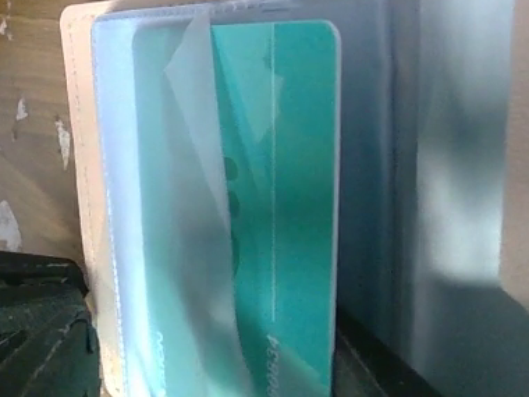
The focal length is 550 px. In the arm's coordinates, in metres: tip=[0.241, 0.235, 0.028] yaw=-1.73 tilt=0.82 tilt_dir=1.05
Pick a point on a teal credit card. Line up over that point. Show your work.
Teal credit card: pixel (233, 368)
Going straight down, the gripper lands at: (220, 326)
Gap right in the image ≈ 0.003 m
Gap up in the image ≈ -0.008 m
Image right, in the arm's axes = (cos(yaw), sin(yaw)) = (cos(-1.73), sin(-1.73)) = (-0.159, -0.987)
Image up, in the arm's axes = (-sin(yaw), cos(yaw)) = (0.987, -0.159)
Move = gap right × image right + gap up × image up = 0.003 × (-0.159, -0.987) + (-0.008) × (0.987, -0.159) = (-0.008, -0.002) m
Goal = tip + move = (0.241, 0.235) + (-0.008, -0.002) = (0.233, 0.233) m
Length of the move = √((-0.008)² + (-0.002)²) = 0.008 m
Lined up to begin with (within 0.02 m)? 0.008 < 0.02, so yes
